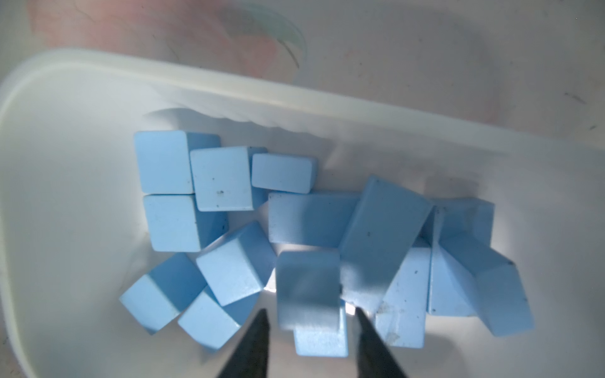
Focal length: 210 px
What's the camera depth reading for point (67, 77) (meters)? Just the number.
Answer:
0.073
So how far away from us is point (299, 189) in this picture (meters)? Just the number.
Answer:
0.104
Please tell me the depth of point (74, 135) as seen from the camera. [meters] Just the number.
Answer:
0.094
Can you estimate how far the blurred block at pixel (308, 288) is from point (299, 189) (meters)? Just the number.
Answer:
0.045
How far is point (383, 182) from me, looking through this camera (meters)? Just the number.
Answer:
0.098
